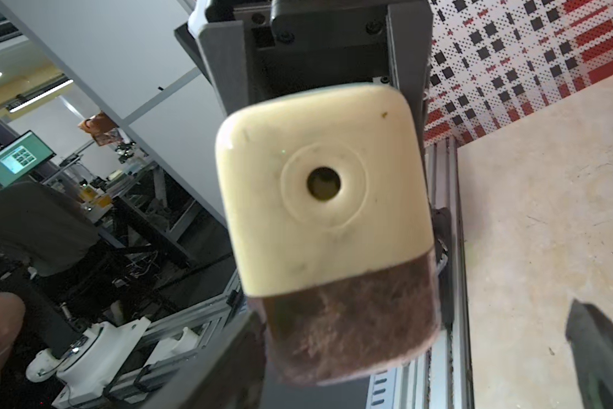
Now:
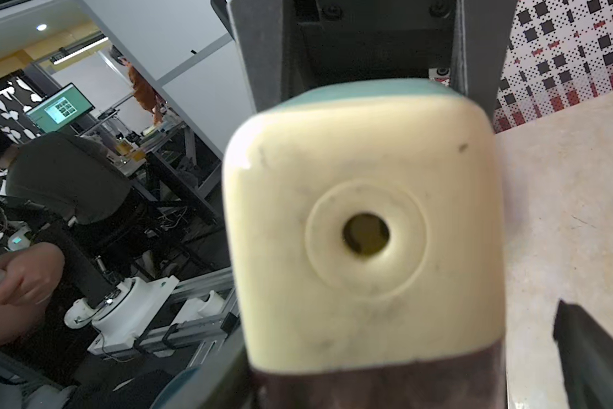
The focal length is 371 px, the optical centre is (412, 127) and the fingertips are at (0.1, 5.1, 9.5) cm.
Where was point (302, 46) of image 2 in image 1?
[262, 67]
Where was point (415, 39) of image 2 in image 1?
[357, 54]
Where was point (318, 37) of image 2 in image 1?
[275, 58]
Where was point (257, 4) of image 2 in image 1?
[221, 35]
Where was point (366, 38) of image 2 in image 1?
[316, 56]
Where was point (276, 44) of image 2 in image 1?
[241, 66]
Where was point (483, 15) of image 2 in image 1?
[407, 29]
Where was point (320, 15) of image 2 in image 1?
[276, 41]
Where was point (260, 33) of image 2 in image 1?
[227, 58]
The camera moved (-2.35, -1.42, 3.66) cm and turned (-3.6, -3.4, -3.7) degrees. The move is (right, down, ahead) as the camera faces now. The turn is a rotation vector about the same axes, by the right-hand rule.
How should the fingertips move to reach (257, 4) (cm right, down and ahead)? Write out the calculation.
In image 1: (221, 35)
Lens distortion: small
Corrected for the turn = (221, 35) rotated by (3.6, 3.4, 3.7) degrees = (252, 1)
Shift in x = 252 - 257 = -5 px, too small to triangulate
Estimated depth: about 12.7 cm
Right of the camera: about -5.3 cm
Down from the camera: about -3.9 cm
From the fingertips = (right, down, depth) - fingertips = (-5.3, -3.9, 12.7) - (0.1, 5.1, 9.5) = (-5.4, -9.0, 3.2) cm
Between the fingers? no
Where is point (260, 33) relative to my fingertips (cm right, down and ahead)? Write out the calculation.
In image 1: (227, 58)
Lens distortion: small
Corrected for the turn = (227, 58) rotated by (3.6, 3.4, 3.7) degrees = (257, 25)
Shift in y = 25 - 33 = -8 px, too small to triangulate
Estimated depth: about 12.6 cm
Right of the camera: about -5.2 cm
Down from the camera: about -3.0 cm
From the fingertips = (right, down, depth) - fingertips = (-5.2, -3.0, 12.6) - (0.1, 5.1, 9.5) = (-5.3, -8.1, 3.1) cm
Between the fingers? no
